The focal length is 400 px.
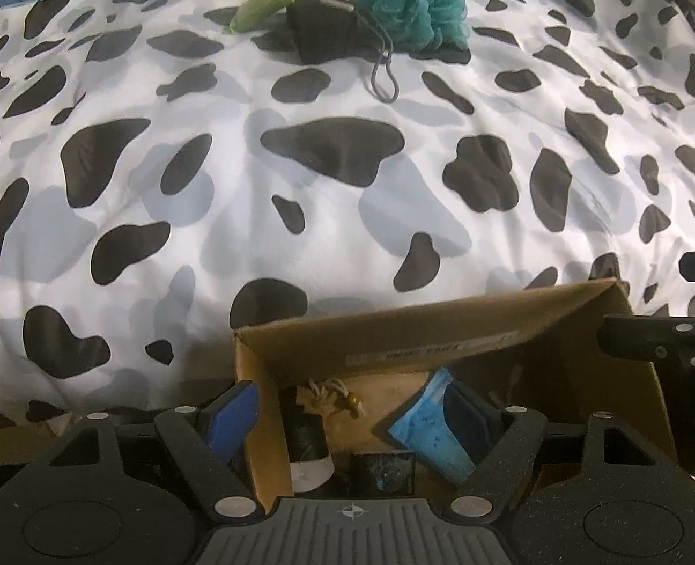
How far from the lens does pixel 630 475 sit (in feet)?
0.19

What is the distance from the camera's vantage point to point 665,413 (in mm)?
193

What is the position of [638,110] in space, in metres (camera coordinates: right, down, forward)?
(0.360, -0.218, 0.364)

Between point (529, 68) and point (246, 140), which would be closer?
point (246, 140)

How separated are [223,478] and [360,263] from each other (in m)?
0.20

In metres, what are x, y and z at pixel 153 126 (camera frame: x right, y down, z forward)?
(-0.155, -0.126, 0.275)

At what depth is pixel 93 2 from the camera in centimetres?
40.5

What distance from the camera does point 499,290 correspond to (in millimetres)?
277

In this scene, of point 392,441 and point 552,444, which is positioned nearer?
point 552,444

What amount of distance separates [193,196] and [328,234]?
9.4 cm

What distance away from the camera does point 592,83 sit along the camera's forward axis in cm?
37.3

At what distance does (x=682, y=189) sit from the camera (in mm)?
325

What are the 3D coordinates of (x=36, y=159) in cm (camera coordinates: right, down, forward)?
(-25.3, -10.3, 24.1)

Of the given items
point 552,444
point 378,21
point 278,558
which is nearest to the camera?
point 278,558

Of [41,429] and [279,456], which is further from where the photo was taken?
[41,429]

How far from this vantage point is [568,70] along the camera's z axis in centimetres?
39.5

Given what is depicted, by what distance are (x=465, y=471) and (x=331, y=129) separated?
0.990 feet

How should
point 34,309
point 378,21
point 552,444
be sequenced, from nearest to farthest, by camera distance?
1. point 552,444
2. point 34,309
3. point 378,21

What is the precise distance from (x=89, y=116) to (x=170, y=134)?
9.5 centimetres

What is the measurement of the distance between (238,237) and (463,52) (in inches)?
12.95

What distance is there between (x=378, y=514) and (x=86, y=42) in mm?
548

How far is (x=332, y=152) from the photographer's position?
28.1 cm

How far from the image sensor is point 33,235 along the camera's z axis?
0.22m
